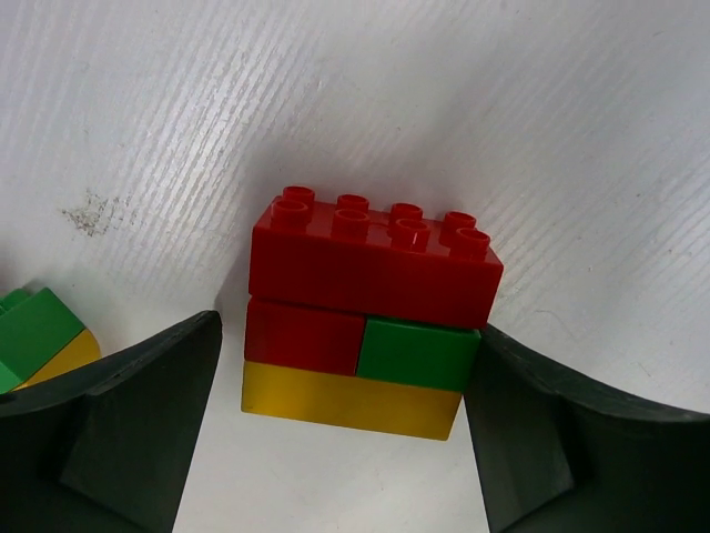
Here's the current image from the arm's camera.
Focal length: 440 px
If every pixel's y is replaced by the image height minus y, which side of the green square studded brick at x=401, y=352 does the long yellow plastic brick at x=274, y=391 land on, left or right? Answer: left
If the gripper drifted off the green square studded brick at x=401, y=352 and ended up over the long yellow plastic brick at x=274, y=391, which way did it drift, left or right? Answer: left
